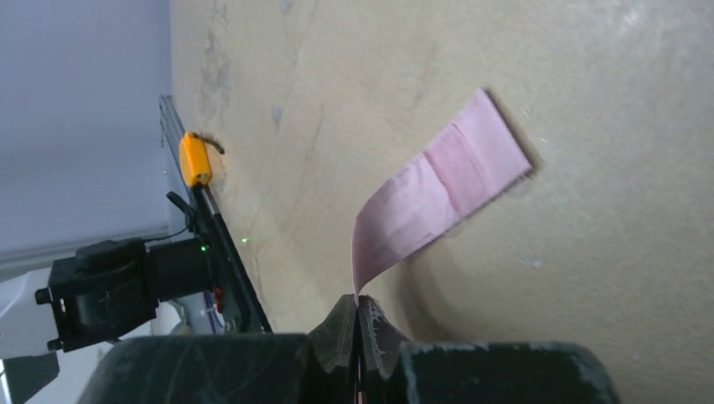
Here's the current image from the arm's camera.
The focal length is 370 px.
Input: From the camera's point of view, is the spot at pixel (229, 178) more than 25 in away? Return a boolean.
Output: false
Input: From the camera's point of view, is the pink strap at (442, 189) more than 8 in away? Return a boolean.
Output: false
Input: From the camera's point of view, is the spot at pixel (196, 300) more than 30 in away? Return a boolean.
Output: false
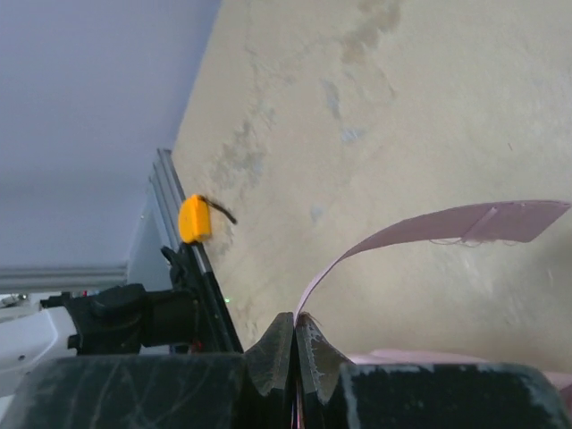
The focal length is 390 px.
Input: From the camera's point of view, is the spot at pixel (34, 252) more than 60 in away? Return a boolean.
Output: false
Input: From the camera's point of view, is the spot at pixel (461, 396) more than 0.7 in away? Return a boolean.
Output: true
Input: From the camera's point of view, is the spot at pixel (125, 113) more than 45 in away? Return a boolean.
Output: false
